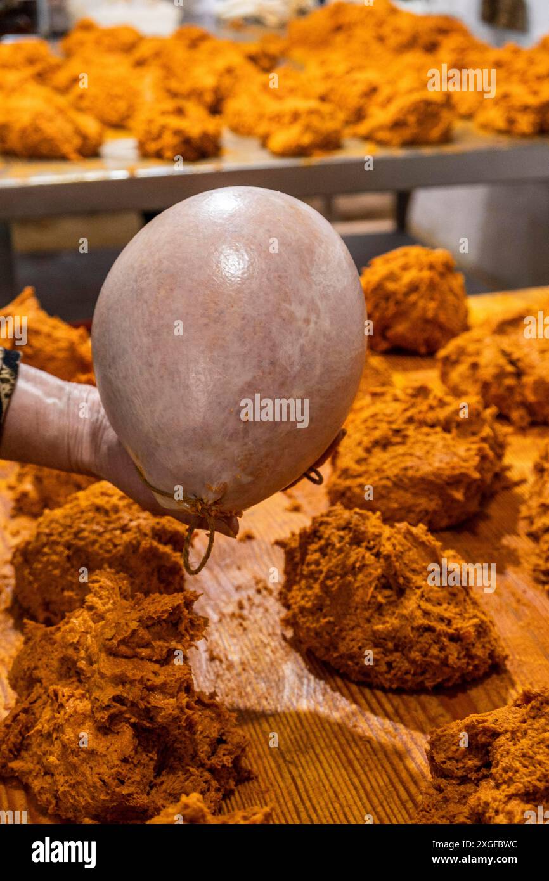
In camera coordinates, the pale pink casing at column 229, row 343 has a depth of 91.8 cm.
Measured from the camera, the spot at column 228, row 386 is 92.2 cm away.
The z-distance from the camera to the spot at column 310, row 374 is 94.3 cm.
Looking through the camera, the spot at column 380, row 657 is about 108.8 cm away.
